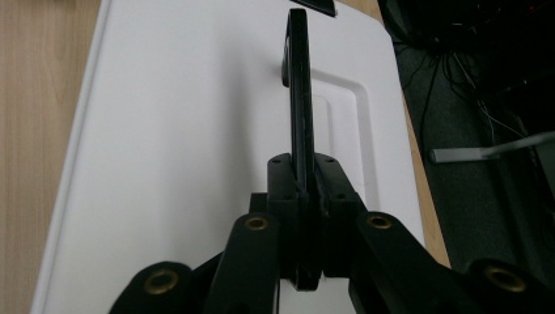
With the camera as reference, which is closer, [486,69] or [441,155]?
[441,155]

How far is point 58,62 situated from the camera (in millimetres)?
291

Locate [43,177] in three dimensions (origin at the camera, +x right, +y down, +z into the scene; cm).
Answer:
(-21.9, 1.8, 26.5)

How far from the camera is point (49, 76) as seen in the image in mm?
285

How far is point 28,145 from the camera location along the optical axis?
0.266 metres

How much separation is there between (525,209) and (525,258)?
0.255 m

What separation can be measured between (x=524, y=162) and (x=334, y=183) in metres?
2.044

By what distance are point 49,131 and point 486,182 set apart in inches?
68.42

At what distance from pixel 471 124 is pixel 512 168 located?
34.3 cm

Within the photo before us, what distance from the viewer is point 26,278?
0.801 ft

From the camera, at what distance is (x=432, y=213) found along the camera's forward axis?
437mm

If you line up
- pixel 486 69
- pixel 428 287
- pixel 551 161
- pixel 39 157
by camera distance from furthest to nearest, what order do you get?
pixel 486 69 > pixel 551 161 > pixel 39 157 > pixel 428 287

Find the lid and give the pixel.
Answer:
(196,131)

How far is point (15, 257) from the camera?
0.802 feet

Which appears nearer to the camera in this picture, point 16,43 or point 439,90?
point 16,43

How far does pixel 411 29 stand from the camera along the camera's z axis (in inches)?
56.92

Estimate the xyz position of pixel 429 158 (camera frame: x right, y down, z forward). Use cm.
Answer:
(71.9, 0.5, 132.3)

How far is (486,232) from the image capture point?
1.356m

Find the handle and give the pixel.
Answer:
[299, 85]
